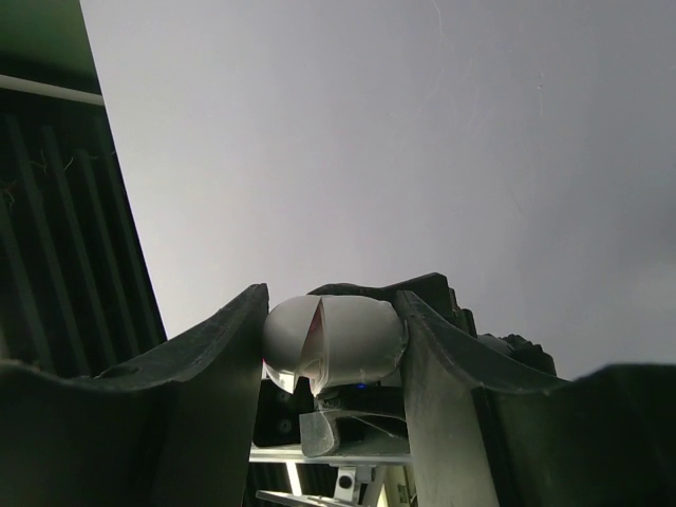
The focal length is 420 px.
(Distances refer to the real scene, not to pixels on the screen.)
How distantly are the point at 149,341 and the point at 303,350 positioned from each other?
9.326 ft

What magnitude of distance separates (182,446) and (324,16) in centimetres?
70.8

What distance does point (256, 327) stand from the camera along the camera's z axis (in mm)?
123

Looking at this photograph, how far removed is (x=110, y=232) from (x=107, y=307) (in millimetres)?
442

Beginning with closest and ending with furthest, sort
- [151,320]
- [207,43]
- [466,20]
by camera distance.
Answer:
1. [466,20]
2. [207,43]
3. [151,320]

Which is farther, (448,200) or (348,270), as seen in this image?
(348,270)

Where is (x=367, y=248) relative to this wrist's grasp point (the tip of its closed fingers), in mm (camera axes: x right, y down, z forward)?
(50, -25, 560)

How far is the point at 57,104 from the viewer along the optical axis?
7.033 feet

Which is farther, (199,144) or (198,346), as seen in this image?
(199,144)

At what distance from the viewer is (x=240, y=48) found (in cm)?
69.3

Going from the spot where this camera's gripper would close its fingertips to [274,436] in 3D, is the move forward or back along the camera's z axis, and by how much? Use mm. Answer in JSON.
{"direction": "forward", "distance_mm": 102}

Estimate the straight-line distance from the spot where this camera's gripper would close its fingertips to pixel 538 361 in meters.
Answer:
0.223

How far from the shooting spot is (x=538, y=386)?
0.066 meters

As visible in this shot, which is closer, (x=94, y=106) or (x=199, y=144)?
(x=199, y=144)

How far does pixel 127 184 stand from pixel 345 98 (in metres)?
0.467

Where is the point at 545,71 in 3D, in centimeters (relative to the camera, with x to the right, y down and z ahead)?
(29.5, -26.0, 58.6)

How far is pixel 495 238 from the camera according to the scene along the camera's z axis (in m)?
0.651

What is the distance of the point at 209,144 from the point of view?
745mm

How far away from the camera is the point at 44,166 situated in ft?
6.877

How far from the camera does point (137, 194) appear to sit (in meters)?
0.809

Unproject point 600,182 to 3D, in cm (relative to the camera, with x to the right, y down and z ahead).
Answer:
(38.0, -10.3, 59.6)

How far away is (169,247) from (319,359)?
2.563 feet

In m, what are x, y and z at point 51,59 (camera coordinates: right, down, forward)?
(-1.387, -0.930, 1.969)

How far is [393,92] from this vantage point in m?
0.646

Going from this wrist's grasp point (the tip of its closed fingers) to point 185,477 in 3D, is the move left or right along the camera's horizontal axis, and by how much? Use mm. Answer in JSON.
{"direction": "left", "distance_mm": 25}

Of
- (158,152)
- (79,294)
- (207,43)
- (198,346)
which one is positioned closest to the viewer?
(198,346)

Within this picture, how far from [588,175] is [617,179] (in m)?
0.038
